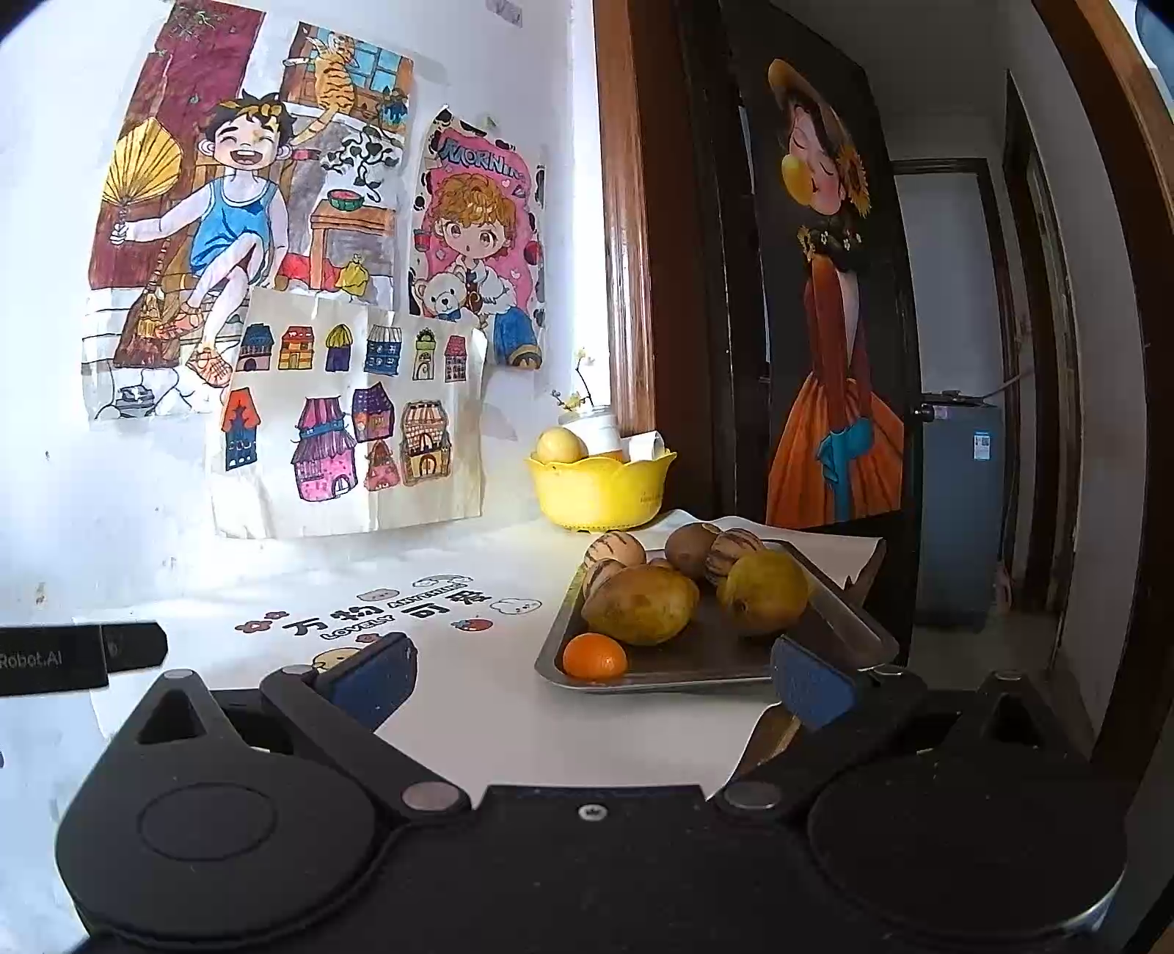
Measured from the camera, is the yellow bowl seen at (599,492) farther or closer than the metal tray seen at (661,679)? -> farther
Which way, closer to the camera or farther from it, must the yellow bowl seen at (599,492) be carried to arrive at the small orange seen at (595,655)? -> closer
Based on the photo, is the small orange seen at (595,655) narrow enough to grip with fingers that open to 2.4in? Return a boolean. -> True
Which way, up or down in the image, would the yellow bowl seen at (599,492) have to slide to end up at the small orange seen at (595,655)? -> down
